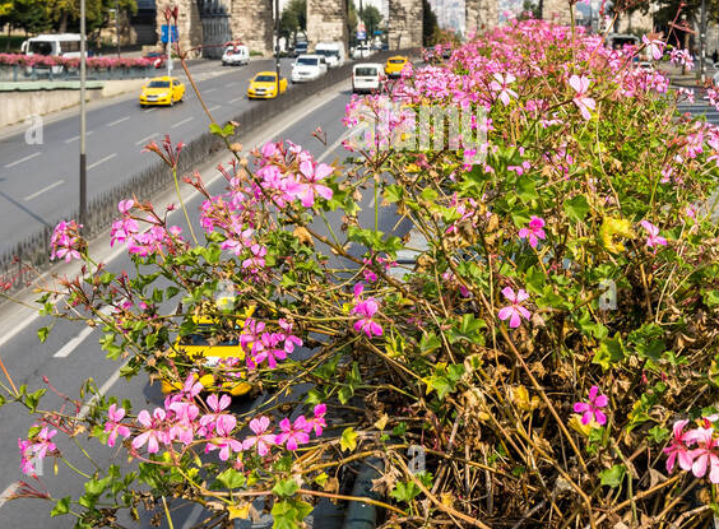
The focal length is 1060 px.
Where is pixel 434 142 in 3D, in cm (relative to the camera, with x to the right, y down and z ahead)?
(34, -55, 472)

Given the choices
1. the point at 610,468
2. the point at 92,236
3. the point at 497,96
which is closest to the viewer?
the point at 610,468

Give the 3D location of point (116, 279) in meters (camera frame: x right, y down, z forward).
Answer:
(-0.94, 0.05, 4.18)

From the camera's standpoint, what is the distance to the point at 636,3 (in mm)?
8684

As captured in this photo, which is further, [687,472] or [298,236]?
[298,236]

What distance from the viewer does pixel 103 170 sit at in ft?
123

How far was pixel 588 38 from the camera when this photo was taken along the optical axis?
806 cm

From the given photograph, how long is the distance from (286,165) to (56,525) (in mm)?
13006

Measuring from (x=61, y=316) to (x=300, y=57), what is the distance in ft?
199

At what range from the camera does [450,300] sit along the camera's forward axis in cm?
351

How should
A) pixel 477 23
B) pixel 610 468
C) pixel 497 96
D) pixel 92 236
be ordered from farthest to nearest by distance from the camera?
pixel 477 23 > pixel 92 236 > pixel 497 96 > pixel 610 468

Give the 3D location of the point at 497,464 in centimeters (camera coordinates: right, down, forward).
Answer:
(43, 61, 327)

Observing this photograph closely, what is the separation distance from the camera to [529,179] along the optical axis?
313 cm

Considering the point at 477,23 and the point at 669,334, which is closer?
the point at 669,334

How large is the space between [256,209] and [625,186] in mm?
1386

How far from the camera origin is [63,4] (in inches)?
3001

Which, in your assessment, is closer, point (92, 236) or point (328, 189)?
point (328, 189)

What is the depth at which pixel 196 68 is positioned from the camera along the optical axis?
73.3 m

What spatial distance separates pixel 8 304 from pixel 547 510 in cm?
2274

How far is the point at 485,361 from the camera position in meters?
3.34

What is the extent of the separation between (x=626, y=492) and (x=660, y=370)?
428mm

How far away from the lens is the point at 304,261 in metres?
3.79

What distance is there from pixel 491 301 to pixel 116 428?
124 cm
